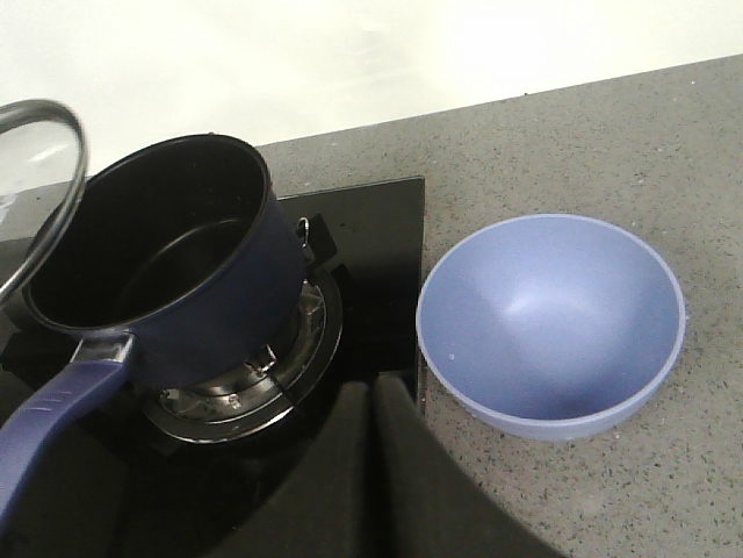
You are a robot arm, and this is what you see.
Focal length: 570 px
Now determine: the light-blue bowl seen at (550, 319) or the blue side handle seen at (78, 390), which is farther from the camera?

the light-blue bowl

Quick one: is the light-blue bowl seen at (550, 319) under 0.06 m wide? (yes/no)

no

